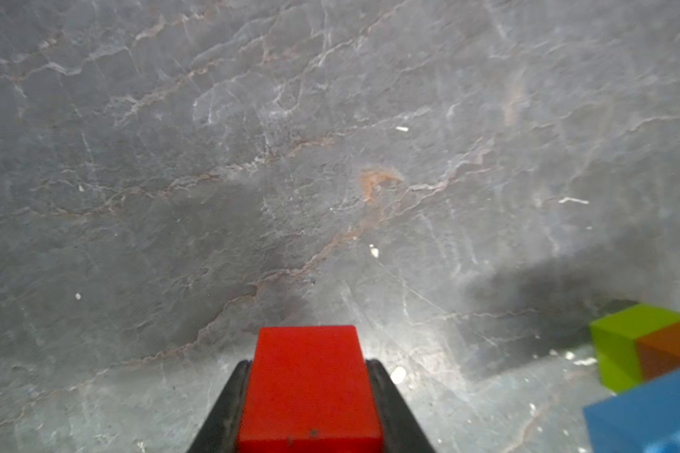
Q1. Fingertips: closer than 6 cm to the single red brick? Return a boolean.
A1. true

